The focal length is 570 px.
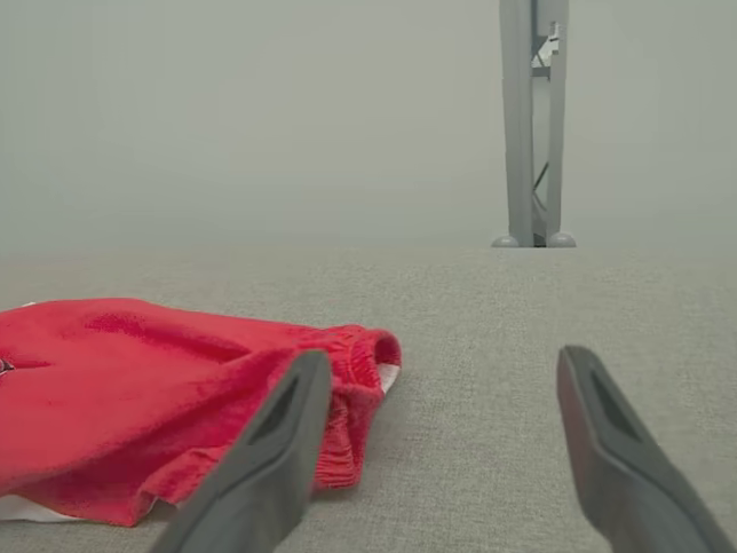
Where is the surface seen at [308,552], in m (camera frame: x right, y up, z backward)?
(-0.026, -0.117, -0.236)

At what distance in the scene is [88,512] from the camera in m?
0.269

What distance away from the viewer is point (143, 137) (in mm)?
847

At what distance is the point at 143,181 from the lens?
2.888 feet

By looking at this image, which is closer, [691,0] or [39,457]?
[39,457]

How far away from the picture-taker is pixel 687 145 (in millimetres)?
647

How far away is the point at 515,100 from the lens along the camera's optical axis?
2.260 feet

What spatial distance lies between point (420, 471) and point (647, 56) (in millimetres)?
574

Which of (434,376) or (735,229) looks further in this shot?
(735,229)

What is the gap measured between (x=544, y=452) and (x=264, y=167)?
64.7 centimetres

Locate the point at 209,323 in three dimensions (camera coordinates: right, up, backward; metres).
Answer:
(-0.093, -0.028, -0.347)

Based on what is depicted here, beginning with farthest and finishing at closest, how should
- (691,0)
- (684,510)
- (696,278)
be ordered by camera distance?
(691,0) → (696,278) → (684,510)

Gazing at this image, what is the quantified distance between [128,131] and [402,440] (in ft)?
2.378

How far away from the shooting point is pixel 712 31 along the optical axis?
0.586 meters

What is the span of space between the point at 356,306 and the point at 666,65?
18.96 inches

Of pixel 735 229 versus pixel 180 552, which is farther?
pixel 735 229

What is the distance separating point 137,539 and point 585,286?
30.9 centimetres

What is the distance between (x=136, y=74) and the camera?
0.805m

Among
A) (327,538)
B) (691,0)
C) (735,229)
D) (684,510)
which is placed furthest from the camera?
(735,229)

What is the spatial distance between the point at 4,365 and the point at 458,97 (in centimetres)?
55.6

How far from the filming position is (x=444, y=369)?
1.064 feet

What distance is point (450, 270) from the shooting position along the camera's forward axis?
0.441m

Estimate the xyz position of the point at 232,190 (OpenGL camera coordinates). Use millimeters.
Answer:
(-193, 122, -848)
